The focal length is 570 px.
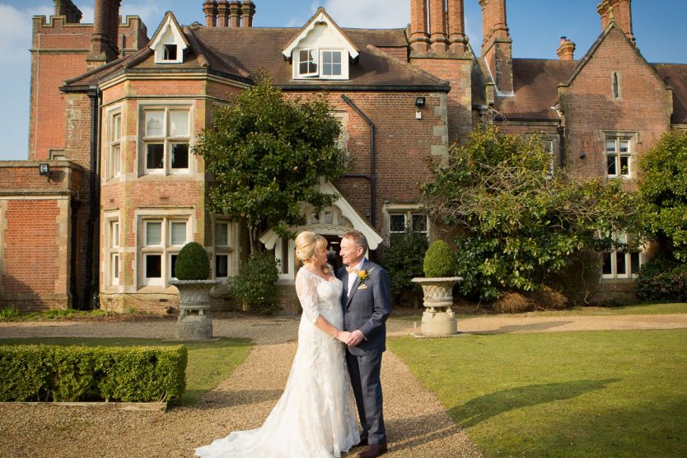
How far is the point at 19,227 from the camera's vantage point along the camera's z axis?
16.5 meters

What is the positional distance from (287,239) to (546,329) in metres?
7.36

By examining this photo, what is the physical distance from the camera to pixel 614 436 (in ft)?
16.1

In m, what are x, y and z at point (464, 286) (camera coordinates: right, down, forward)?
(3.68, 1.75, 17.42)

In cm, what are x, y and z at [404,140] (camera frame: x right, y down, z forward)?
(199, -292, 1867)

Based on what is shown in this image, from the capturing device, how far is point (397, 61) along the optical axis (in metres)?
19.7

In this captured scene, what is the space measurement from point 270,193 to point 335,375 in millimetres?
10379

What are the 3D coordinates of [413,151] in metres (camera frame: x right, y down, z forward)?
(2.31, -2.54, 18.67)

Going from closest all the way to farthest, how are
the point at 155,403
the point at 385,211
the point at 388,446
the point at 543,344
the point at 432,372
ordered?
the point at 388,446 → the point at 155,403 → the point at 432,372 → the point at 543,344 → the point at 385,211

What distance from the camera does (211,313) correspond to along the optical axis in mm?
15913

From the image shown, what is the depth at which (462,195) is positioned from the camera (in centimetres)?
1735

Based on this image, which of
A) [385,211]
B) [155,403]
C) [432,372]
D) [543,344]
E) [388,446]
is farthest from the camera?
[385,211]

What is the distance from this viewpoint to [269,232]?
1594cm

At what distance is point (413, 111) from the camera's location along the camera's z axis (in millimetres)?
18754

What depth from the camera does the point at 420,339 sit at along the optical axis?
11.1m

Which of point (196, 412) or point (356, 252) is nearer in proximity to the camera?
point (356, 252)

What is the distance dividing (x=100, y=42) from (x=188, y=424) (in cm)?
1812

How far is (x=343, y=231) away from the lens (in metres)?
16.1

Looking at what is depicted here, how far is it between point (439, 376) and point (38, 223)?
1385 cm

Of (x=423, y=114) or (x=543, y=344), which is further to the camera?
(x=423, y=114)

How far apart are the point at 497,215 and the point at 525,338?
611 cm

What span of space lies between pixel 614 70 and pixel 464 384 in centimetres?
2075
